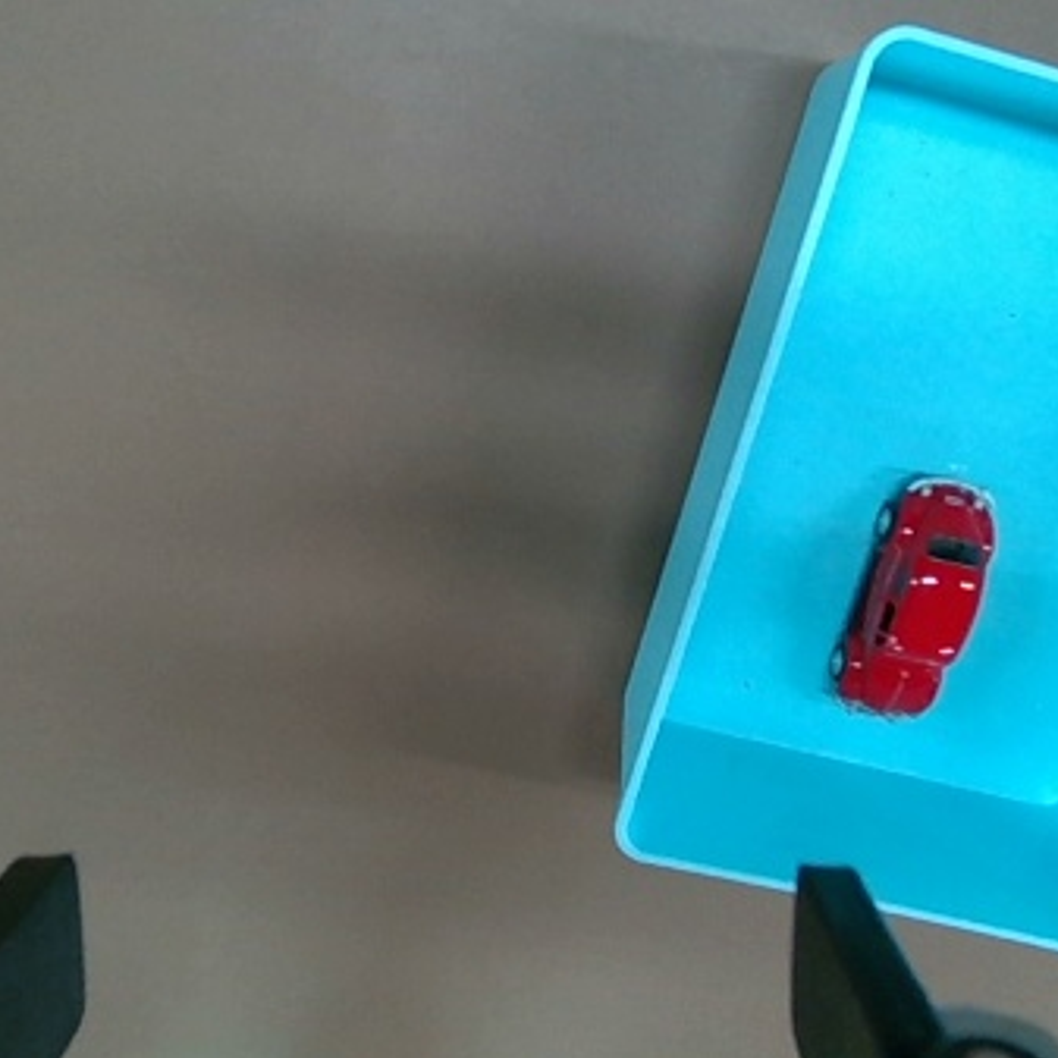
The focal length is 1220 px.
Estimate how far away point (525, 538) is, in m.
0.543
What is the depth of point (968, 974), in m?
0.612
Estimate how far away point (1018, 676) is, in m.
0.565
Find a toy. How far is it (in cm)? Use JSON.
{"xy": [937, 535], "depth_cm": 51.0}
